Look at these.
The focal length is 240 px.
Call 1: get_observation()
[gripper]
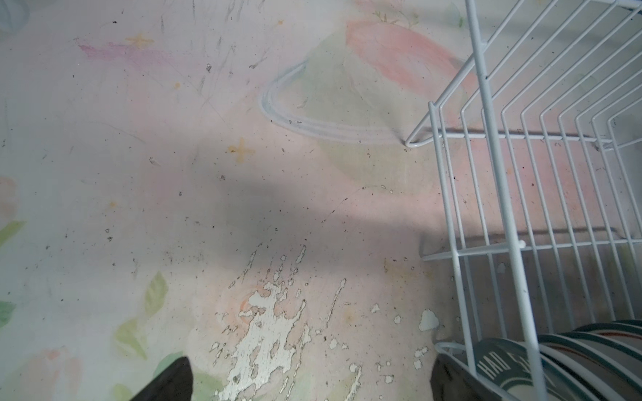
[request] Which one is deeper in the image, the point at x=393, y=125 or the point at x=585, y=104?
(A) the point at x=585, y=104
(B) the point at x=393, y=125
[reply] (A) the point at x=585, y=104
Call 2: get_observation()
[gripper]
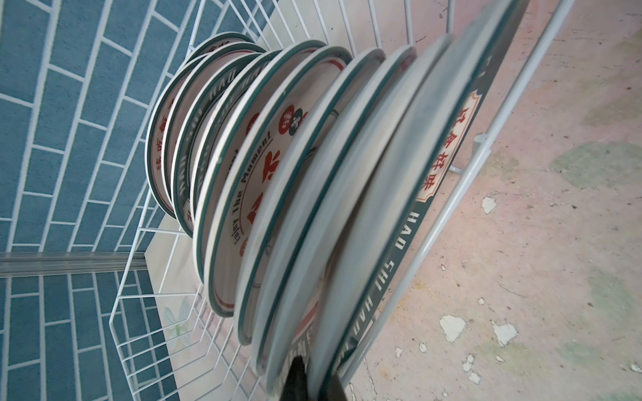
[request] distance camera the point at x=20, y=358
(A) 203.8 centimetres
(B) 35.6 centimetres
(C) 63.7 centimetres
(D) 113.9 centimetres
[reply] (B) 35.6 centimetres
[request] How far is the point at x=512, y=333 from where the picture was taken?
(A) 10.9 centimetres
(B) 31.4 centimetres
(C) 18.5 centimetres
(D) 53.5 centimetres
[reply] (C) 18.5 centimetres
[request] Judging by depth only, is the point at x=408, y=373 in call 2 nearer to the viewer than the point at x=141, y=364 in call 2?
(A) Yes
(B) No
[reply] (A) Yes
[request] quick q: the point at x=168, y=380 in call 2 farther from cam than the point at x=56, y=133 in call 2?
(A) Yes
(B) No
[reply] (A) Yes
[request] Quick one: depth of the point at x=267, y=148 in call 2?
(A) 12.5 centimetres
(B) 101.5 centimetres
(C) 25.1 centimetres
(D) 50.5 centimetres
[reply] (A) 12.5 centimetres
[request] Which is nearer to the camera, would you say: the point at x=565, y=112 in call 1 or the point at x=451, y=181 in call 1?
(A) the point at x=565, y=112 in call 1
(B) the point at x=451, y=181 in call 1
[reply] (B) the point at x=451, y=181 in call 1
